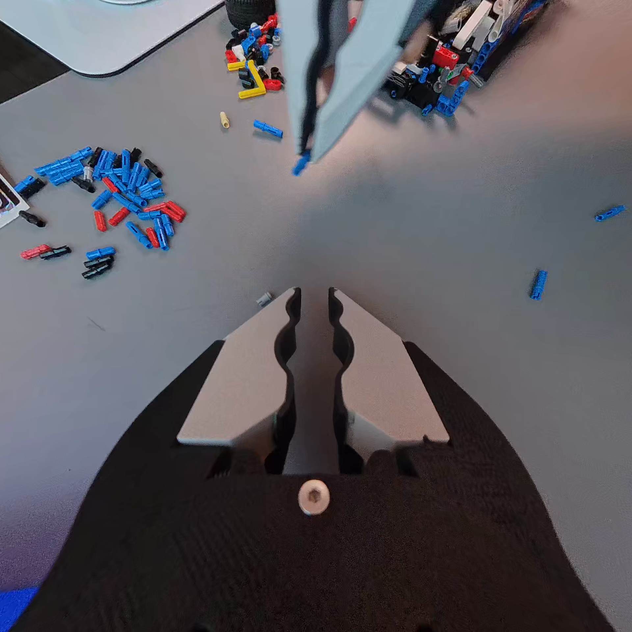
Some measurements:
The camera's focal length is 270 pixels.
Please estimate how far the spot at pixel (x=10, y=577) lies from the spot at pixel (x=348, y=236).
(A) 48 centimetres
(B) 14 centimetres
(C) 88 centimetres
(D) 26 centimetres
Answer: (D) 26 centimetres
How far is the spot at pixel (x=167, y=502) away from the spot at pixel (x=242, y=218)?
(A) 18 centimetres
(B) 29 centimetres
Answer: (A) 18 centimetres
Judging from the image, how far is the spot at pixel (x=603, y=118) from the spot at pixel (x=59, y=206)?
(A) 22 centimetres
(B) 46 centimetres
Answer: (B) 46 centimetres
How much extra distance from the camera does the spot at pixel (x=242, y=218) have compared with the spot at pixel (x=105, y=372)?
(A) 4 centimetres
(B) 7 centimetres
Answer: (A) 4 centimetres
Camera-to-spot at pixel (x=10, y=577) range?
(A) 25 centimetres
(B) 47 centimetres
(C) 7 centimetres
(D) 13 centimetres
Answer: (D) 13 centimetres
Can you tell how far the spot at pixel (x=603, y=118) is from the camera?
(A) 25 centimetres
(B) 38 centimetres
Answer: (A) 25 centimetres
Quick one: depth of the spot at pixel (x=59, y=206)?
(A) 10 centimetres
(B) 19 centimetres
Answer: (B) 19 centimetres
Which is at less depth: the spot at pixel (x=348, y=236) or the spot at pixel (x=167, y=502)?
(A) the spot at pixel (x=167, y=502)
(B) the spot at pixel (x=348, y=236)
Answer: (A) the spot at pixel (x=167, y=502)
